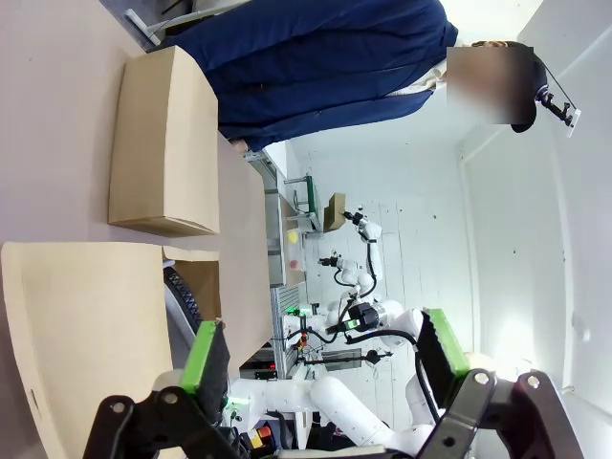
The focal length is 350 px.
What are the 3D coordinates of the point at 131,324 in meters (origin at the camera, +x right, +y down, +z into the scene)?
(-0.167, 0.086, 0.296)

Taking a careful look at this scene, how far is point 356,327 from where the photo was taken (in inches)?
42.51

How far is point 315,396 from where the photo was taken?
3.158ft

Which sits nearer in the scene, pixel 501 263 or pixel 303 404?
pixel 303 404

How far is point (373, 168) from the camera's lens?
3.64 m

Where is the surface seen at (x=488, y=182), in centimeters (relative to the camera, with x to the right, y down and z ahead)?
(169.8, -48.8, 290.4)

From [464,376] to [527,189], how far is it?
2.72 m

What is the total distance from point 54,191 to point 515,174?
2.89 metres

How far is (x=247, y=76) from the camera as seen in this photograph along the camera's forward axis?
0.72 m

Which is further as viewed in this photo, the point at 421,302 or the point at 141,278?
the point at 421,302

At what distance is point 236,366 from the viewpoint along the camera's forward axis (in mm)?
802

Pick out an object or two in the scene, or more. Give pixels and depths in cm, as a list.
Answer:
- closed box [163, 143]: 38.0 cm

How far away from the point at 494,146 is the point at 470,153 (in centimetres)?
54.0

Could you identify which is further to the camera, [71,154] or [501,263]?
[501,263]

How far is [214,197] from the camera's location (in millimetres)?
528

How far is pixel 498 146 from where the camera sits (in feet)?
8.64

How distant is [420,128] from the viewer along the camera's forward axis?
326.2 cm

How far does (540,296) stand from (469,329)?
1322 millimetres
